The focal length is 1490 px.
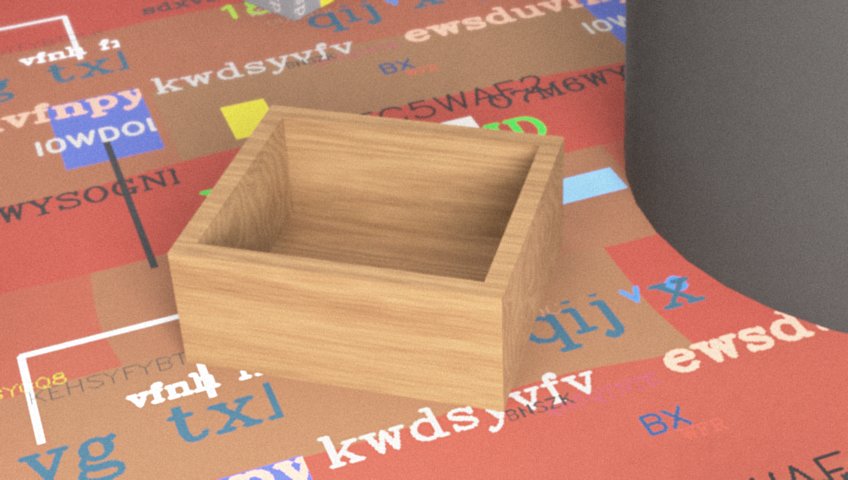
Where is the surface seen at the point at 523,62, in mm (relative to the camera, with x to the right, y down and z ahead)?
(37, -67, 559)

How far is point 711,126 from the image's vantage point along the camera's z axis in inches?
16.46

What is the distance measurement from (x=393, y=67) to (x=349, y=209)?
4.12 inches

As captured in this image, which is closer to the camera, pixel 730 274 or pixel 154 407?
pixel 154 407

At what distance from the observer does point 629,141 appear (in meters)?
0.48

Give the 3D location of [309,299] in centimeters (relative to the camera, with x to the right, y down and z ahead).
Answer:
(-3.1, 1.6, 39.7)

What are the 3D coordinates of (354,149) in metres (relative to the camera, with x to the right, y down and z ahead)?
(-0.021, -0.028, 0.458)

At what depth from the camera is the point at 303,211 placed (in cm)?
47.7

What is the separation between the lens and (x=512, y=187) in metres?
0.45

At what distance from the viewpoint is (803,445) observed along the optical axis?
386 millimetres

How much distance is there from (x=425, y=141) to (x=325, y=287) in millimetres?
75

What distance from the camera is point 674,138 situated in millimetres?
437

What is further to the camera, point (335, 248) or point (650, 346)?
point (335, 248)

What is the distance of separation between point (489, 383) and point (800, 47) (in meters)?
0.12

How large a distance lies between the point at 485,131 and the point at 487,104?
0.09m

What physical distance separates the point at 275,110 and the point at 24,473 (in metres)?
0.14

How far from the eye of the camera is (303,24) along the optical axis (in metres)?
0.59

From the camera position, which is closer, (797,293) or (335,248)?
(797,293)

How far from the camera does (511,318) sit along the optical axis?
0.40m

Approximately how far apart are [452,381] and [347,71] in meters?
0.19

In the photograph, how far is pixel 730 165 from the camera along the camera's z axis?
0.42 metres
